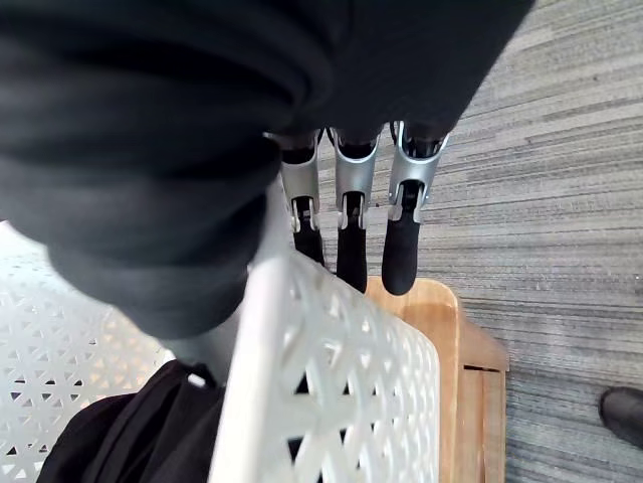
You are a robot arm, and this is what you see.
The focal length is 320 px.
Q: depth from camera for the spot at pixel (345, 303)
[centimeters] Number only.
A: 10.9
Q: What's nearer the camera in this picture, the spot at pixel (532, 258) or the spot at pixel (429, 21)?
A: spot at pixel (429, 21)
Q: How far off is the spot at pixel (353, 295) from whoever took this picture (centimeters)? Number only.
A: 11.9
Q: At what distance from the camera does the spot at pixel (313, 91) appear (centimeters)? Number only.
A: 6.4
